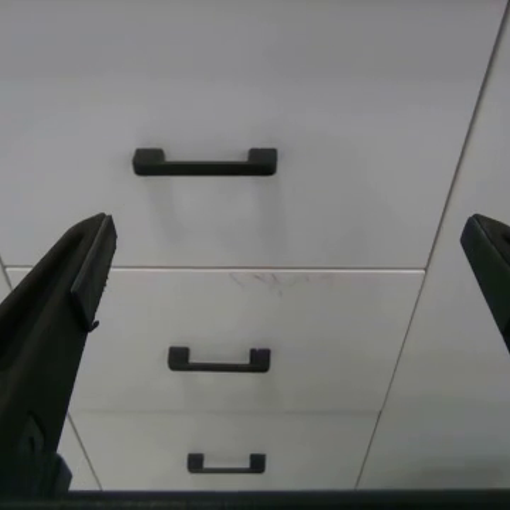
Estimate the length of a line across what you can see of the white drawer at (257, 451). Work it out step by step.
Physical span ≈ 35.6 cm
Edge pixels: (88, 451), (364, 451)
Apparent span = 364 - 88 = 276 px
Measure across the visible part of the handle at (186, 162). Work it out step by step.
Physical span ≈ 9.9 cm
Edge pixels: (132, 162), (276, 162)
Apparent span = 276 - 132 = 144 px
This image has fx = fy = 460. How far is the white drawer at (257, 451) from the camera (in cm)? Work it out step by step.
Depth = focal length * physical span / apparent span = 460 * 35.6 / 276 = 59.3 cm
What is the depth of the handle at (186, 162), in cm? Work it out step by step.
Depth = focal length * physical span / apparent span = 460 * 9.9 / 144 = 31.6 cm
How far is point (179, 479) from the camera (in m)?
0.65
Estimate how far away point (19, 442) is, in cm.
7.6
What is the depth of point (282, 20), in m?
0.28
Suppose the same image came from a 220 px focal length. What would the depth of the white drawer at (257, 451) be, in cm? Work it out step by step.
Depth = focal length * physical span / apparent span = 220 * 35.6 / 276 = 28.4 cm
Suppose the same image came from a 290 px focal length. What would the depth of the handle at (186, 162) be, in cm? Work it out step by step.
Depth = focal length * physical span / apparent span = 290 * 9.9 / 144 = 19.9 cm
